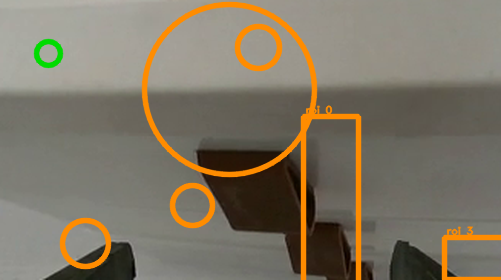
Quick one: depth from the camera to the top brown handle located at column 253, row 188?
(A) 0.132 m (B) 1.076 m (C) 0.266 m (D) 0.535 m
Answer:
(A) 0.132 m
